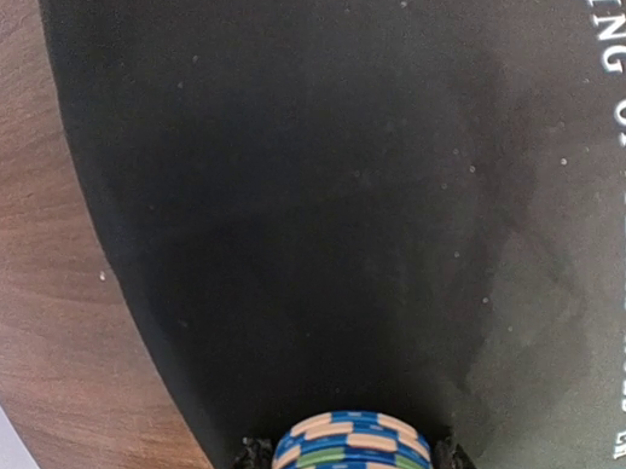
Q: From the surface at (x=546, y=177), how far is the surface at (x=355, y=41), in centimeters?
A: 4.1 cm
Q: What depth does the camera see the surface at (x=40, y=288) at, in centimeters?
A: 10.7 cm
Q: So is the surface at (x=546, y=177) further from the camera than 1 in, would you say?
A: yes
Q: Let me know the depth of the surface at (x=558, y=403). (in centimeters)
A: 7.4 cm
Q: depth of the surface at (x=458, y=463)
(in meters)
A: 0.073 m
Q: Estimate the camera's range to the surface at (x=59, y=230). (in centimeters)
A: 9.7 cm
